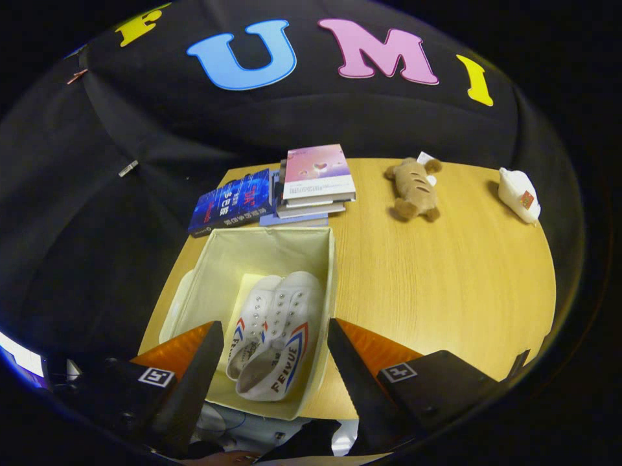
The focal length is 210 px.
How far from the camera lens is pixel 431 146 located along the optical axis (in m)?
0.648

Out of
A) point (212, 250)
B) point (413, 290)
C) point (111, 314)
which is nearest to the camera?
point (212, 250)

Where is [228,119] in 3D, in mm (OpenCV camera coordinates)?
(-275, -477, 620)

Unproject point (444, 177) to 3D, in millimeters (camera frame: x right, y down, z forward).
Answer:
(457, -214, 592)

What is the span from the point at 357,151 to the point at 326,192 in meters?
0.384

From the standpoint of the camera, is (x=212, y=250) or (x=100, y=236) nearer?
(x=212, y=250)

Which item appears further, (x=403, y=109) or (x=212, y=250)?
(x=403, y=109)

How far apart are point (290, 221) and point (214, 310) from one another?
28.3cm

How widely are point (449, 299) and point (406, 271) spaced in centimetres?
11.9

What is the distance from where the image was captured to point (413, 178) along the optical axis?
493 millimetres

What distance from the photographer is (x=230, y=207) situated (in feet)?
1.779

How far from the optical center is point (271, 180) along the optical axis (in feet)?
1.876

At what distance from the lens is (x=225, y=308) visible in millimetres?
357

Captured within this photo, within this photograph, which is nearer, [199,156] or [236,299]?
[236,299]

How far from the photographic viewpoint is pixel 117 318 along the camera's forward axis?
0.506 meters

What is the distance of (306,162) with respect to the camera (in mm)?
557

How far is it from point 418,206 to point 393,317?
286 mm

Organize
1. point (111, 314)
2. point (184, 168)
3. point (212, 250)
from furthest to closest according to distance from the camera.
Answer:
1. point (184, 168)
2. point (111, 314)
3. point (212, 250)

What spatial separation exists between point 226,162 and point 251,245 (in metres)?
0.653

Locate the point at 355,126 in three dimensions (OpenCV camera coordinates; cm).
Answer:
(16.5, -41.2, 62.9)

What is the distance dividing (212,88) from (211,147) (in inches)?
12.33

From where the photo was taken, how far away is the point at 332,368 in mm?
293

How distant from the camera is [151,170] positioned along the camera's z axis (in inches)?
28.54
